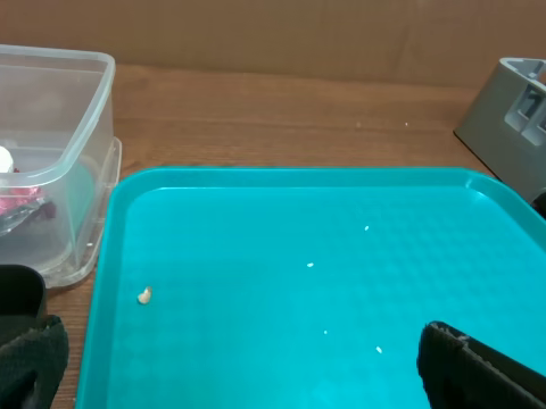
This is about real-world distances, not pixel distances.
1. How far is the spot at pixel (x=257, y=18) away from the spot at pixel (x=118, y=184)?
36.1 cm
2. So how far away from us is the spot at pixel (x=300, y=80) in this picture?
59.9 cm
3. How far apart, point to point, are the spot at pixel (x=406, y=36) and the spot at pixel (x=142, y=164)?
46.7 cm
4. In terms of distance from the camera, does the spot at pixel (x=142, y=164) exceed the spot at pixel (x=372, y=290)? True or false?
true
